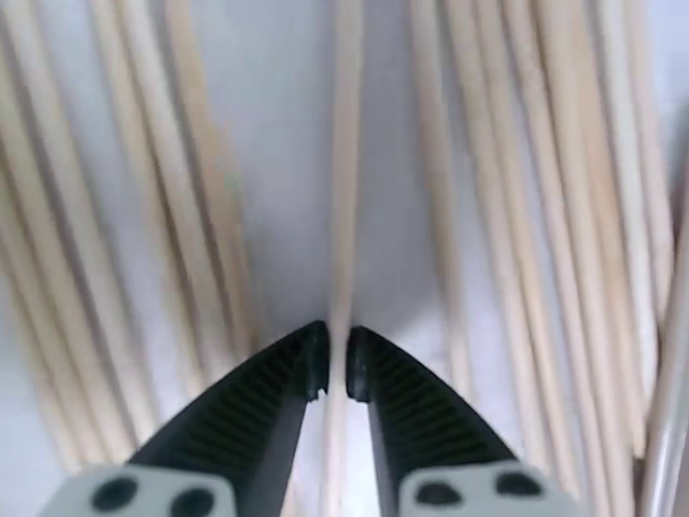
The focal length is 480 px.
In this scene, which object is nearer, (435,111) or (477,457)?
(477,457)

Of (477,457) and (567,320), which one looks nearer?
(477,457)

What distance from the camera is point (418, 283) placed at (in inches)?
5.43

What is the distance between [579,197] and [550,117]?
2.2 centimetres

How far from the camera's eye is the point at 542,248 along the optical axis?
5.37 inches

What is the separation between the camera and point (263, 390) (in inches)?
4.12

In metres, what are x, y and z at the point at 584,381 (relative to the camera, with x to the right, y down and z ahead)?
(0.069, 0.037, 0.146)

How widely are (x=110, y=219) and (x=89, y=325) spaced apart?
3.0cm

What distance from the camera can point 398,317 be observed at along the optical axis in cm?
14.1

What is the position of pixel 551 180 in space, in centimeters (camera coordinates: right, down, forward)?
(5.2, -2.1, 12.8)

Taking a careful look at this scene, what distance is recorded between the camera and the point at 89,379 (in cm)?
13.0

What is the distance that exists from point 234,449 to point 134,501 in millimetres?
20

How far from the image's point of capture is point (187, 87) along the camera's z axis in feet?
0.380

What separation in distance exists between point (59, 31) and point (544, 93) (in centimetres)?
11.4

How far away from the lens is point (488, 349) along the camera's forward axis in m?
0.139

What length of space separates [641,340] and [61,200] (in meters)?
0.162

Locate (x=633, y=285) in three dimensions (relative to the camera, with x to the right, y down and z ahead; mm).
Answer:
(80, 8, 139)

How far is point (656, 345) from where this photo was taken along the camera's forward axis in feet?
0.478

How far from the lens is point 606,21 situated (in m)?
0.116

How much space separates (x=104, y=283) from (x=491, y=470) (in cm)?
9.9
